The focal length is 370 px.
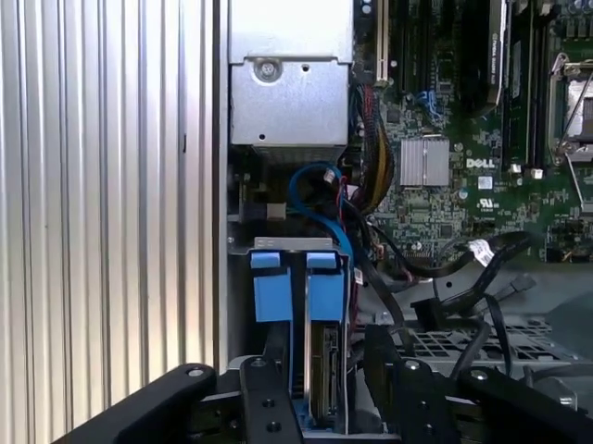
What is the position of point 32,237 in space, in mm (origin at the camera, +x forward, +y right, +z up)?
(368, -269, -11)

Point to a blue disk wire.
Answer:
(294, 187)

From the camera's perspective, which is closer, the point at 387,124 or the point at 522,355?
the point at 522,355

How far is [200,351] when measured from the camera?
1.218 ft

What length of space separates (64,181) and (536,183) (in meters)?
0.456

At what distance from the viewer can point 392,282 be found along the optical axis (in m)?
0.343

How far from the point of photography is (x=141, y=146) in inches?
14.20

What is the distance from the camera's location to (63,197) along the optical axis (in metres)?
0.365

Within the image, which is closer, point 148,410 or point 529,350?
point 148,410

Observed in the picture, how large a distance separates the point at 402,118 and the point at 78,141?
1.036ft

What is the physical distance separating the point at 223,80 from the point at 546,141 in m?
0.299

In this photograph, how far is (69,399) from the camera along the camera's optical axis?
375mm

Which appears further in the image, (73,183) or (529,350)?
(73,183)

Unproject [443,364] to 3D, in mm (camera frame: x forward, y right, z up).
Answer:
(266, 107, -102)

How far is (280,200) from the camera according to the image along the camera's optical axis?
0.267m

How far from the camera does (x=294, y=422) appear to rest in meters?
0.082

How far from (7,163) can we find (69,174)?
0.065 metres

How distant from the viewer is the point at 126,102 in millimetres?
359
